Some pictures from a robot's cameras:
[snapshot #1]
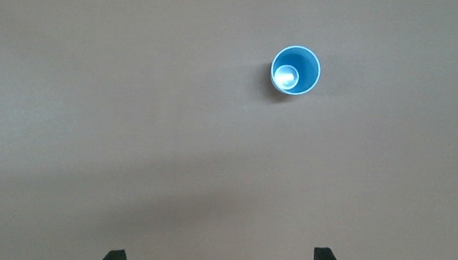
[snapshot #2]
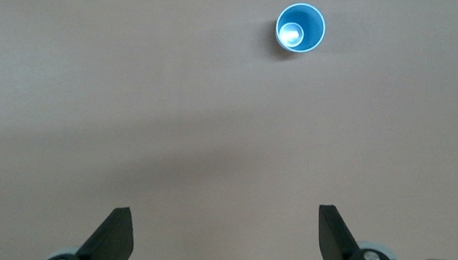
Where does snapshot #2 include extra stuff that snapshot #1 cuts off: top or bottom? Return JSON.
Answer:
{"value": "bottom"}
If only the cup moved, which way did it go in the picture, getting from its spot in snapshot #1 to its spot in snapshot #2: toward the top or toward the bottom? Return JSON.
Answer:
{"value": "toward the top"}
